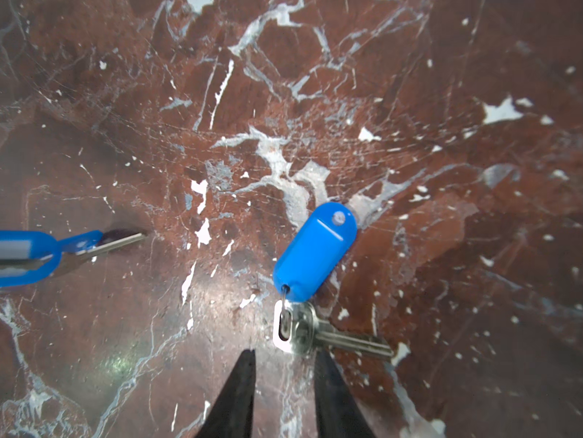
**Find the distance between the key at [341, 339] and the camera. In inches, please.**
4.5 inches from the camera.

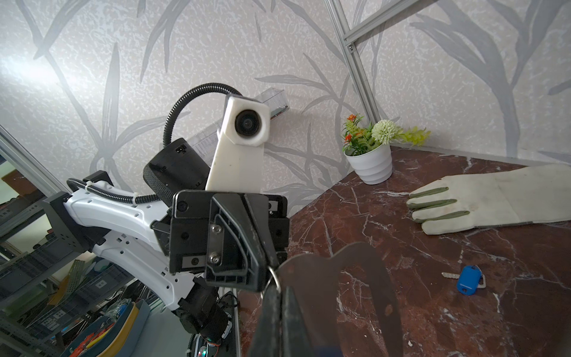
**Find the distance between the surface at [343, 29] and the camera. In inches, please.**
26.7 inches from the camera.

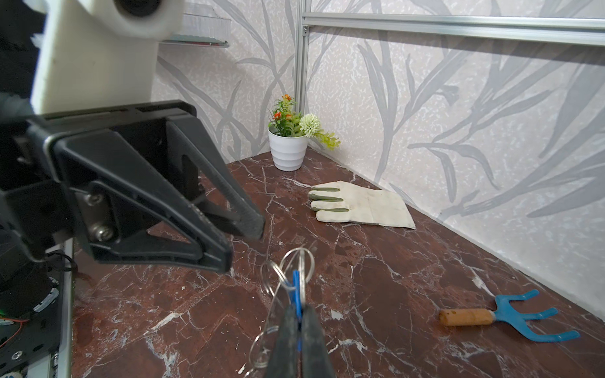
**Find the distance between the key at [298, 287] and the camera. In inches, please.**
3.7 inches from the camera.

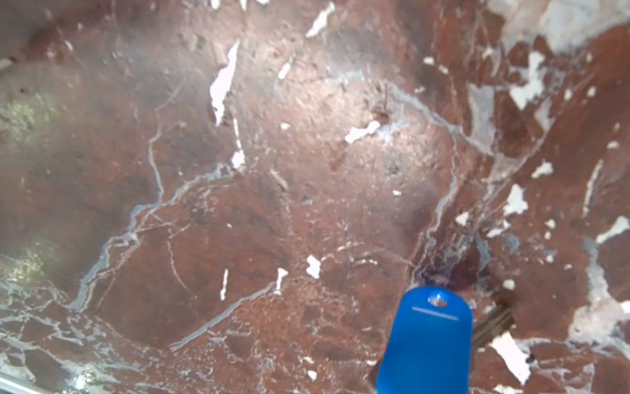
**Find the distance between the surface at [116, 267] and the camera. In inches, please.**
7.0 inches from the camera.

